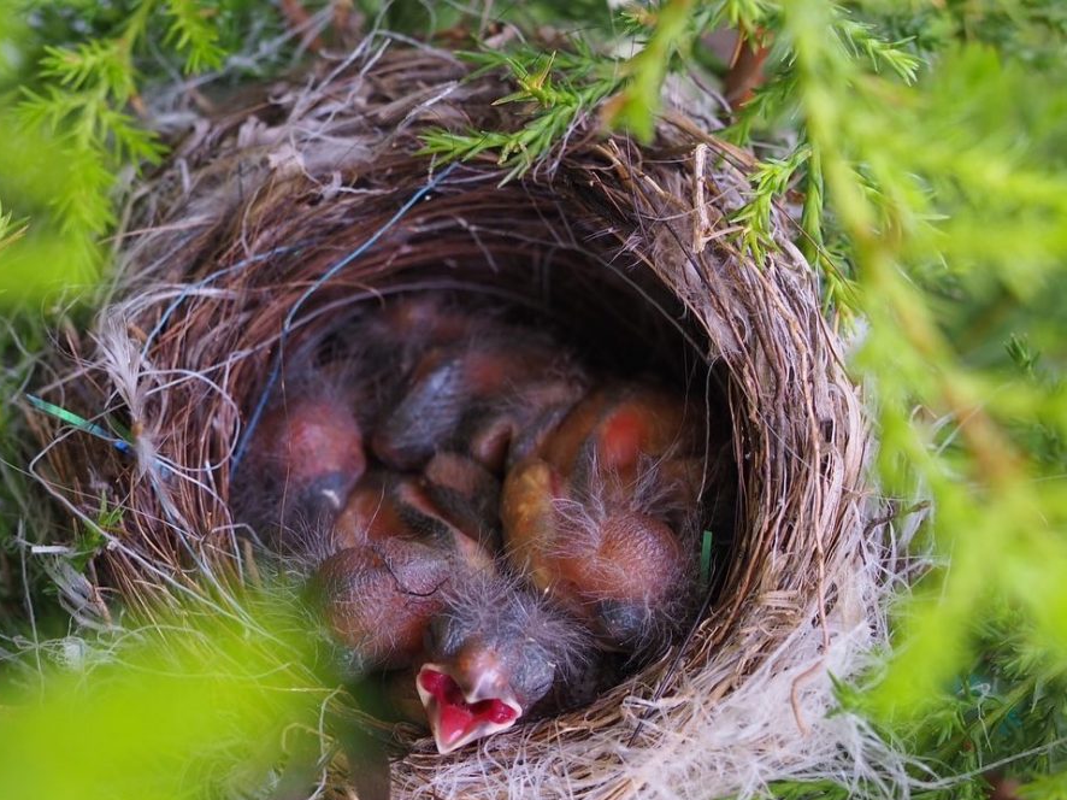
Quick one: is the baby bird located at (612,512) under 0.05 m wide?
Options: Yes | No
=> Yes
